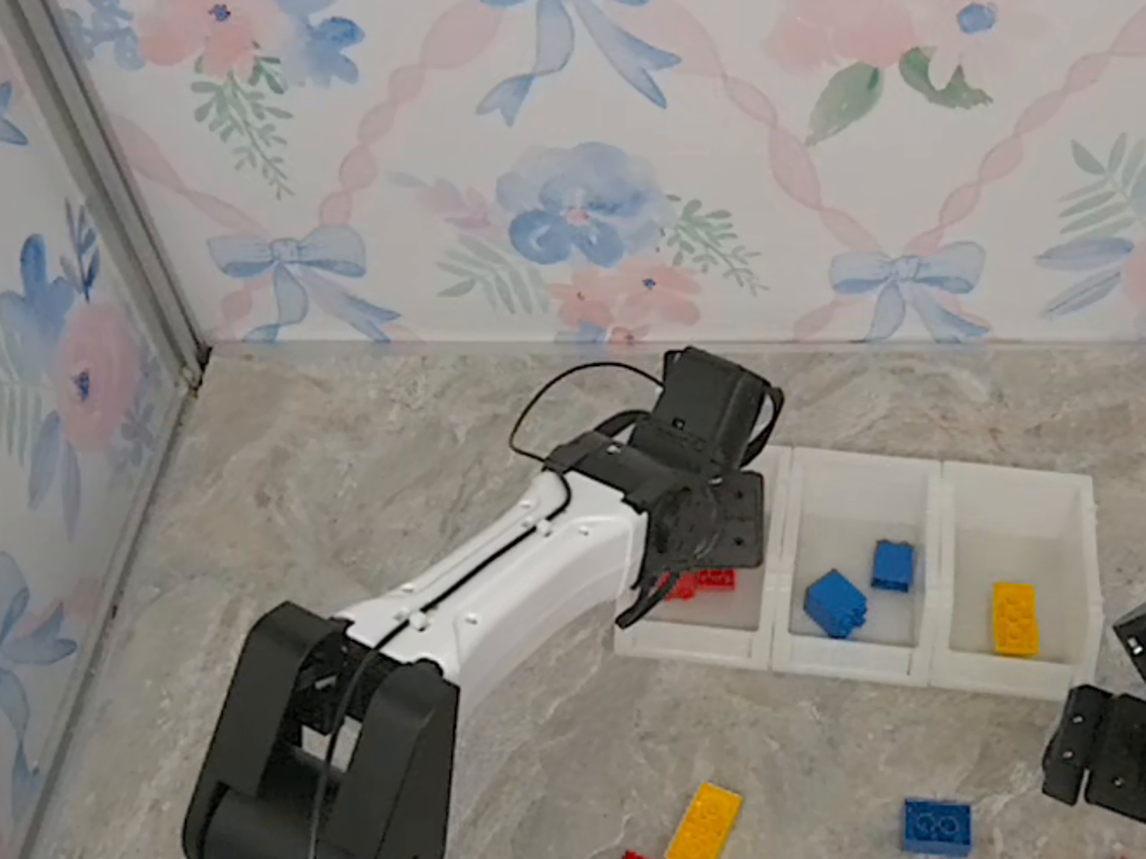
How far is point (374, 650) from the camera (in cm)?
53.0
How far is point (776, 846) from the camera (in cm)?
92.5
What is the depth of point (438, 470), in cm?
114.3
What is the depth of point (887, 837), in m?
0.926
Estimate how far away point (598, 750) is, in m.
0.972
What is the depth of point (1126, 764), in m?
0.719
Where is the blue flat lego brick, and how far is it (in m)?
(930, 828), 0.914 m
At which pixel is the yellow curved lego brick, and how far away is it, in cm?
(1017, 612), 102.7 cm
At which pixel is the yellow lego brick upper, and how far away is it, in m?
(704, 832), 0.911 m
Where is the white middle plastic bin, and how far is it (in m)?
(861, 534), 1.088 m
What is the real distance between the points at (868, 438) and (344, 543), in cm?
46.8
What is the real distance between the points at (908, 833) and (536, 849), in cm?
26.6
